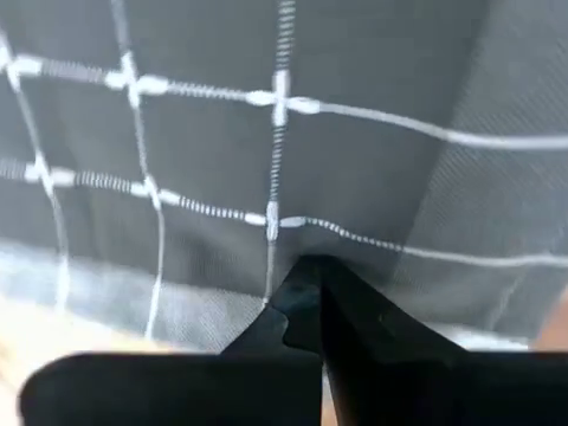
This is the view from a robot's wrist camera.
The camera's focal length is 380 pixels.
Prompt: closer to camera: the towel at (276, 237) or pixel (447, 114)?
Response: pixel (447, 114)

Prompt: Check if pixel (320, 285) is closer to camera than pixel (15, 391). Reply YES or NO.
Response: YES

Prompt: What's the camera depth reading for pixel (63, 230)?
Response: 12.6 centimeters

